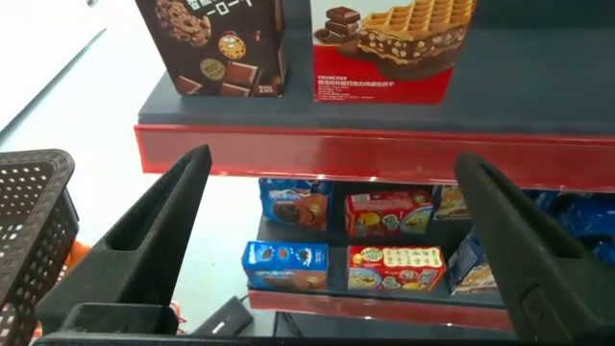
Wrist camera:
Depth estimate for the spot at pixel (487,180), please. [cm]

10.6 cm

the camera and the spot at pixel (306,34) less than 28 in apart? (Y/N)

Y

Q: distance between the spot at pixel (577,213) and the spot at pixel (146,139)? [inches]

24.6 in

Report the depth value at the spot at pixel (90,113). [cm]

179.4 cm

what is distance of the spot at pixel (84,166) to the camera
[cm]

155.2 cm

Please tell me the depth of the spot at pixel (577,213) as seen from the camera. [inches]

19.8 in

